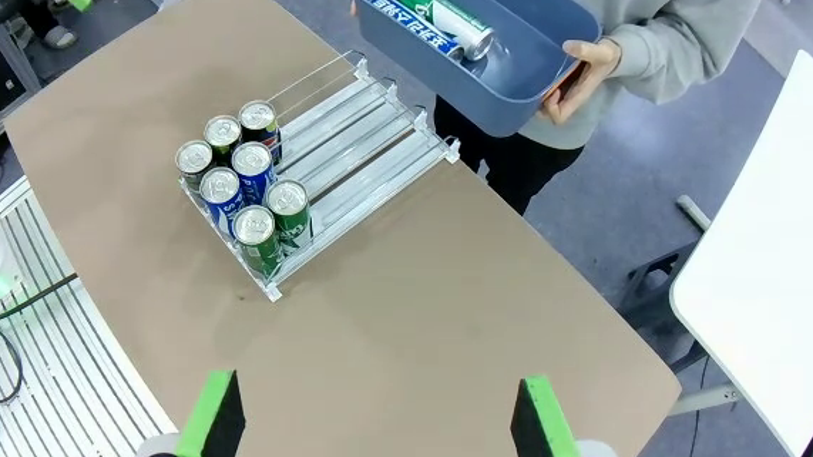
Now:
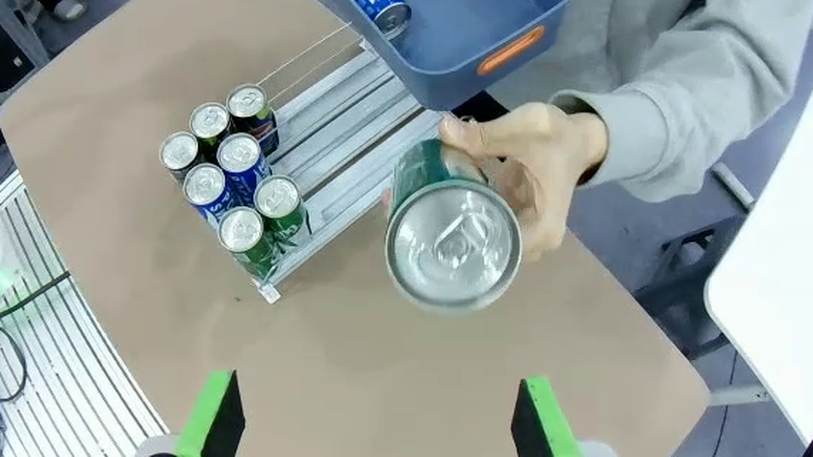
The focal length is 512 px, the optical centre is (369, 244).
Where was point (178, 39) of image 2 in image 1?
[185, 61]
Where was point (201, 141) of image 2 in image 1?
[215, 149]
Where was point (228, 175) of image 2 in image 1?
[241, 178]
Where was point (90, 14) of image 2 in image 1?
[80, 44]
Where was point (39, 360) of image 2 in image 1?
[35, 363]
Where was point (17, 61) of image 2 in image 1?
[9, 84]
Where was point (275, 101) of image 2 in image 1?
[280, 119]
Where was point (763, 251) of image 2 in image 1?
[725, 258]
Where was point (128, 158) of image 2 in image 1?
[137, 168]
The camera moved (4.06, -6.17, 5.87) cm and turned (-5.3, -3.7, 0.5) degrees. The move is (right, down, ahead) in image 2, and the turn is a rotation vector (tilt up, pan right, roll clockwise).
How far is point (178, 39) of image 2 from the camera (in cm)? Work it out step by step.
Match in image 1: (185, 61)
Lens distortion: too large to triangulate
Depth ≈ 80.8 cm
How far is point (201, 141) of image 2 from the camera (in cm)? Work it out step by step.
Match in image 1: (215, 149)
Lens distortion: too large to triangulate
Depth ≈ 62.0 cm
